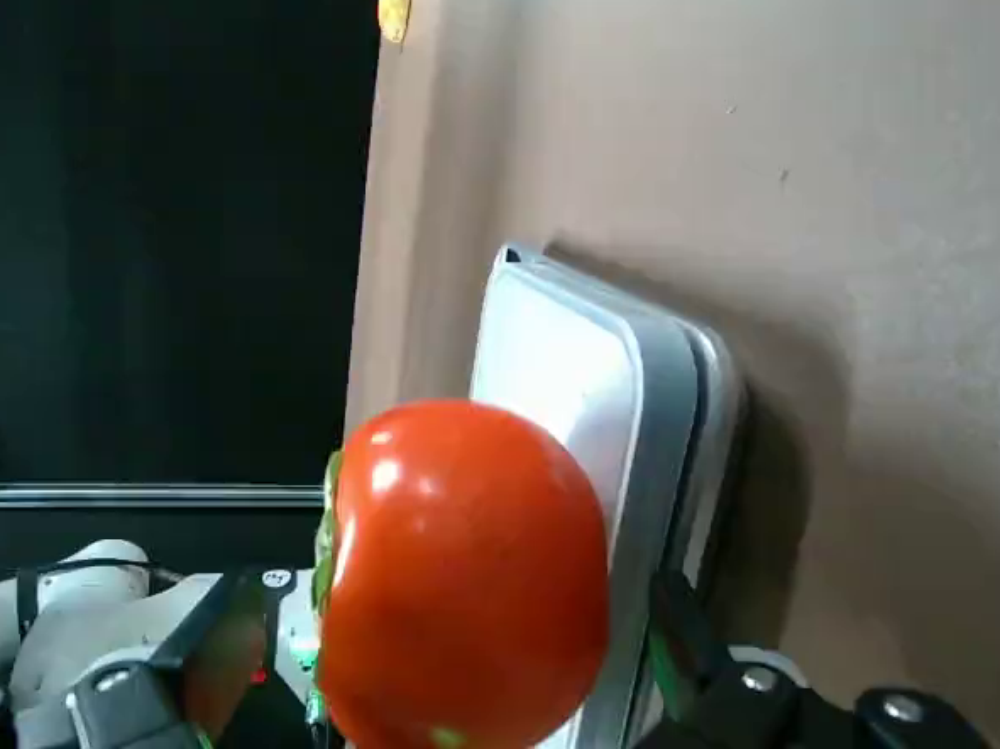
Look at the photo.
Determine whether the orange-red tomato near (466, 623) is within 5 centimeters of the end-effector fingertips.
Yes.
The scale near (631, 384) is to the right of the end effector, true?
Yes.
